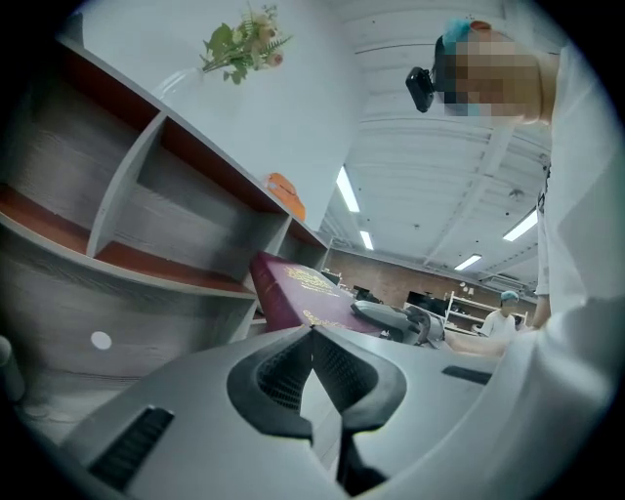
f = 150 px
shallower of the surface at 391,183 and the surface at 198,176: the surface at 198,176
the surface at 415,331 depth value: 0.18 m
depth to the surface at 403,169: 1.76 m
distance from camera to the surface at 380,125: 1.34 m
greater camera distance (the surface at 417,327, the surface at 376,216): the surface at 376,216
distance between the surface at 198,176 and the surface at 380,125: 1.99 m
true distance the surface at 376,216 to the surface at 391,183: 1.11 m
